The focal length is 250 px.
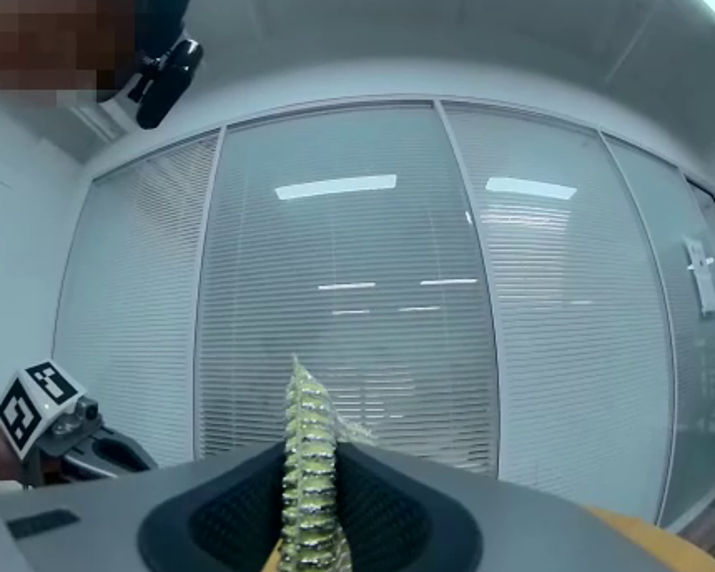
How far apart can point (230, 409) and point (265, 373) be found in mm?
194

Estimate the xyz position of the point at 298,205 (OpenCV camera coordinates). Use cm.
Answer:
(-22.8, -32.4, 97.1)

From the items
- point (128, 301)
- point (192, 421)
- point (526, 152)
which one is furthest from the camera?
point (526, 152)

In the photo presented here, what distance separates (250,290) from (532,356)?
103.7 cm

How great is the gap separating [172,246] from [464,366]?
1.258 metres

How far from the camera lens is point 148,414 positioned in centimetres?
72.0

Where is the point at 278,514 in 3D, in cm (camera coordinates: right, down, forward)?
(-3.0, 9.5, 7.5)

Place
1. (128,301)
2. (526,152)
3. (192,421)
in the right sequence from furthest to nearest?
(526,152) > (128,301) > (192,421)

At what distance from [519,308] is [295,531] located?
0.969 m

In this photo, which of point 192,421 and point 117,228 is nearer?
point 192,421

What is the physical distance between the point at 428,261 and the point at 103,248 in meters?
1.593

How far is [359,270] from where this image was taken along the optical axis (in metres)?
0.884

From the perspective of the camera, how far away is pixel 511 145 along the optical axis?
1.070 meters

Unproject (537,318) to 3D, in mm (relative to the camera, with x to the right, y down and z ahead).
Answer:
(651, 98, 819)

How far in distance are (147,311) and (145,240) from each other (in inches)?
14.53

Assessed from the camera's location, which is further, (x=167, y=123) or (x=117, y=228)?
(x=167, y=123)

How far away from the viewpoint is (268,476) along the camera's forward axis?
71 millimetres

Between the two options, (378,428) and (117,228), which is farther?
(117,228)

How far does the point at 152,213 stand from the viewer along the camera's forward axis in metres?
0.997

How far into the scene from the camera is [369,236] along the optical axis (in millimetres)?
921

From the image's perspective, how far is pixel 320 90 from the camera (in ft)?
3.883

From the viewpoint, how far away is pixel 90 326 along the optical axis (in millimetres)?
826

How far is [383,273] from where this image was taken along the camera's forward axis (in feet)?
2.884
